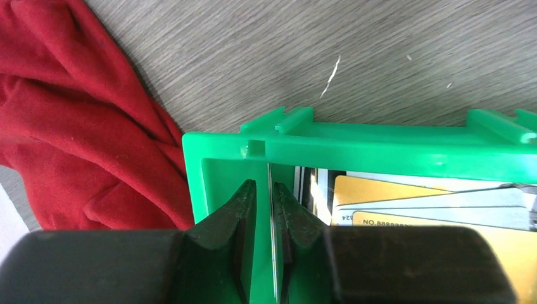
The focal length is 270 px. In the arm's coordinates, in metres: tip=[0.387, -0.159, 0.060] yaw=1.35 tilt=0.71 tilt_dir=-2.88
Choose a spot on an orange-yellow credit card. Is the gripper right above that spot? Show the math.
Orange-yellow credit card: pixel (513, 243)
Spot straight below the gripper: (263, 186)
Offset right in the image ~ 0.120 m
Offset up in the image ~ -0.017 m
Image right, in the arm's axes = (cos(yaw), sin(yaw)) = (cos(1.35), sin(1.35)) = (0.219, 0.976)
Image up, in the arm's axes = (-sin(yaw), cos(yaw)) = (-0.976, 0.219)
Move = offset right * image right + offset up * image up = 0.120 * (0.219, 0.976) + (-0.017) * (-0.976, 0.219) = (0.043, 0.113) m
New position = tip + move = (0.387, -0.159) + (0.043, 0.113) = (0.430, -0.046) m
Length of the move = sqrt(0.043**2 + 0.113**2) = 0.121 m
Lined up (within 0.02 m)? 0.121 >= 0.02, so no
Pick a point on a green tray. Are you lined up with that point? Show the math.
Green tray: pixel (486, 151)
Spot straight below the gripper: (263, 186)
Offset right in the image ~ 0.085 m
Offset up in the image ~ 0.036 m
Image right, in the arm's axes = (cos(yaw), sin(yaw)) = (cos(1.35), sin(1.35)) = (0.219, 0.976)
Image up, in the arm's axes = (-sin(yaw), cos(yaw)) = (-0.976, 0.219)
Move = offset right * image right + offset up * image up = 0.085 * (0.219, 0.976) + 0.036 * (-0.976, 0.219) = (-0.017, 0.091) m
New position = tip + move = (0.387, -0.159) + (-0.017, 0.091) = (0.370, -0.068) m
Length of the move = sqrt((-0.017)**2 + 0.091**2) = 0.093 m
Lined up (within 0.02 m)? 0.093 >= 0.02, so no
